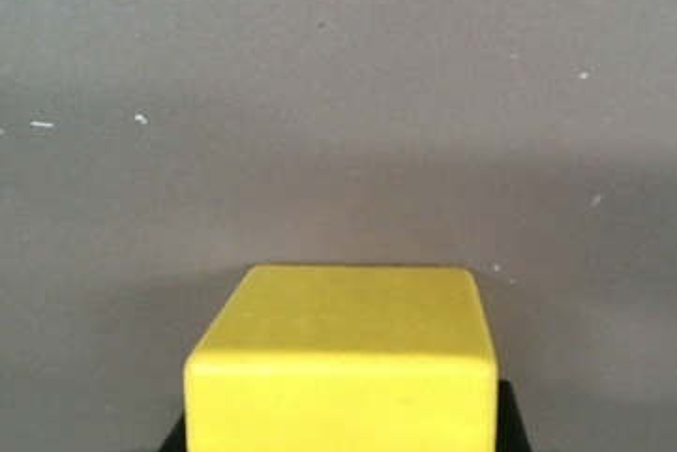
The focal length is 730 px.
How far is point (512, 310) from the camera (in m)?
0.161
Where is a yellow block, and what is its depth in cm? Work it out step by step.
Position in the image: (340, 383)
Endpoints: (188, 435), (494, 435)
Size in pixels = 494 - 188 = 306 px
Real size ~ 5.1 cm
Distance = focal length * real size / size in pixels = 730 * 5.1 / 306 = 12.2 cm
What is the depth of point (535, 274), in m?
0.160
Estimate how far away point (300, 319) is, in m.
0.135
